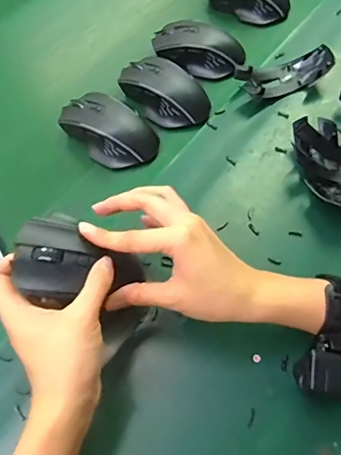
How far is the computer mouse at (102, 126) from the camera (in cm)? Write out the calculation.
Edges: (79, 97), (147, 164)
True span ≈ 10.7 cm
Span in pixels = √((147 - 79)² + (164 - 97)²) = 95 px
Focal length ≈ 470 px
Depth = focal length · true span / span in pixels = 470 · 10.7 / 95 = 52.9 cm
